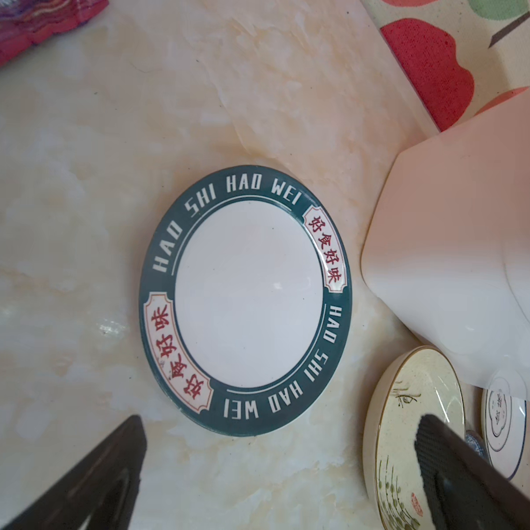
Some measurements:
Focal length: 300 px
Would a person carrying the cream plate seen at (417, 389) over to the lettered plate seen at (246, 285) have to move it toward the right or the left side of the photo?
left

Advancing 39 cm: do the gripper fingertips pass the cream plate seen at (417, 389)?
yes

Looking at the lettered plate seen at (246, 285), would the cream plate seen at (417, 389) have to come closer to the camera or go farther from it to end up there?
closer

